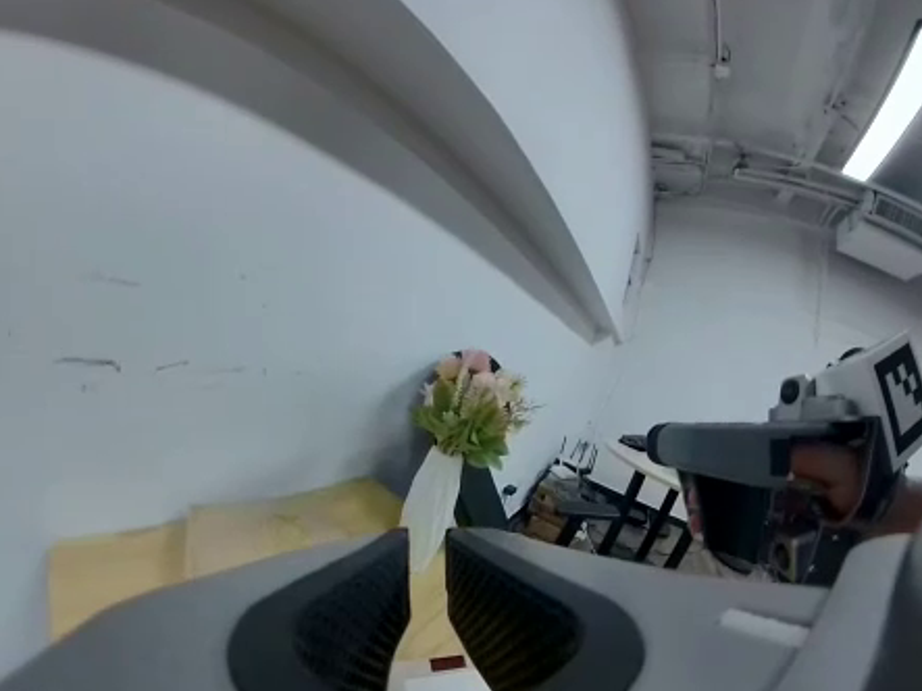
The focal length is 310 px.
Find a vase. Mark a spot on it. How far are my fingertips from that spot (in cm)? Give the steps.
Where the fingertips would meet: at (450, 523), depth ≈ 11.0 cm
Vase: at (431, 500), depth ≈ 42.7 cm
Ahead = object depth − fingertip depth = 42.7 − 11.0 = 31.7 cm
Right of the fingertips ≈ -0.3 cm
Down from the fingertips ≈ 11.9 cm
Straight-line distance = √(ahead² + right² + down²) = √(31.7² + (-0.3)² + 11.9²) = 33.9 cm
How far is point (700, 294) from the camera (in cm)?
248.3
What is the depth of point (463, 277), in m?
0.791
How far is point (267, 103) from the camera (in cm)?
32.3
